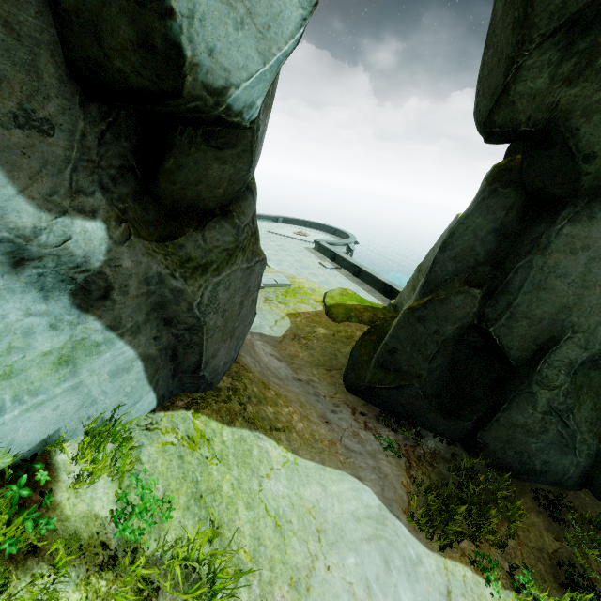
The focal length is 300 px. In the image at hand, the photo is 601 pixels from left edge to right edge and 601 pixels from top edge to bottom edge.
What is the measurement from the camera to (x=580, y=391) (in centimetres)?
598

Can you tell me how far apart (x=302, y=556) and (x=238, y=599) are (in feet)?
3.38

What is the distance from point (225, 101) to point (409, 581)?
638cm

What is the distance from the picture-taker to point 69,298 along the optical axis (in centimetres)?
262

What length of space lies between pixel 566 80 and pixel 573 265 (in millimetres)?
2952

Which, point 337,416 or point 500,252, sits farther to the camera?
point 337,416

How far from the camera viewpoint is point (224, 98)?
1955 millimetres

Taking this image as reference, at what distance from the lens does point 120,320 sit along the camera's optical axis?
2.94m

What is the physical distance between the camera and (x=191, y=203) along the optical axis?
11.1 ft

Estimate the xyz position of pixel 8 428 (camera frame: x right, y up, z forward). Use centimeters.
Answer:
(-218, -96, 224)

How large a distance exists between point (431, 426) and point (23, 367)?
27.0ft

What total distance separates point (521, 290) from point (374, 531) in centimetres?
505

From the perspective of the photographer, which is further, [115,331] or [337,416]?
[337,416]

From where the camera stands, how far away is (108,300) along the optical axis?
2.77 meters

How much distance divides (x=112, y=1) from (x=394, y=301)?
15.0 meters

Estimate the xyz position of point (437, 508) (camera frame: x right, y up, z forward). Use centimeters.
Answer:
(256, -389, 562)

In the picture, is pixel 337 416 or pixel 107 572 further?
pixel 337 416

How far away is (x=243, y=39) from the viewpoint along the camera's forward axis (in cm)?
183

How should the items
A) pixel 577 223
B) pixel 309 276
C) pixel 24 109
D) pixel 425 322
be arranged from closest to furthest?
pixel 24 109, pixel 577 223, pixel 425 322, pixel 309 276

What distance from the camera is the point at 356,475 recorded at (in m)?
5.52

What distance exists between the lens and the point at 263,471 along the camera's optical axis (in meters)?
4.23

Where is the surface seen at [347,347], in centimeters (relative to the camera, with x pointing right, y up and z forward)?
(180, -180, 1142)

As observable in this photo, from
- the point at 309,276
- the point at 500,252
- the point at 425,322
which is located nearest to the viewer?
the point at 500,252
